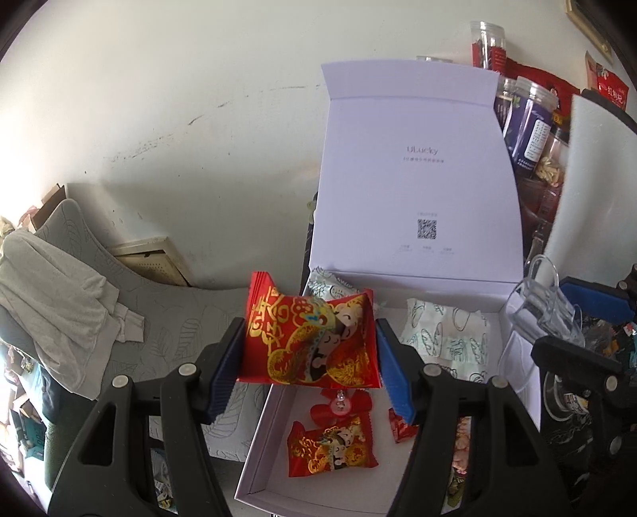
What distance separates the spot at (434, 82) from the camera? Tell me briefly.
Depth: 8.4 in.

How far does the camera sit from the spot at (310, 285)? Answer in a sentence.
I'd say 8.9 in.

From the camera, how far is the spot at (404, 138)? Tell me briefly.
Roughly 9.3 in from the viewpoint.

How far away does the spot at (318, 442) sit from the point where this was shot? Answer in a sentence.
I'd say 5.8 in.

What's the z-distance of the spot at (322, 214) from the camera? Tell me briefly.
9.7 in from the camera.

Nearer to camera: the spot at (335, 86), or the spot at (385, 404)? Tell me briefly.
The spot at (385, 404), it seems.

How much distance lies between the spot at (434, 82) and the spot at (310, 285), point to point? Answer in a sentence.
I get 11.1 in.

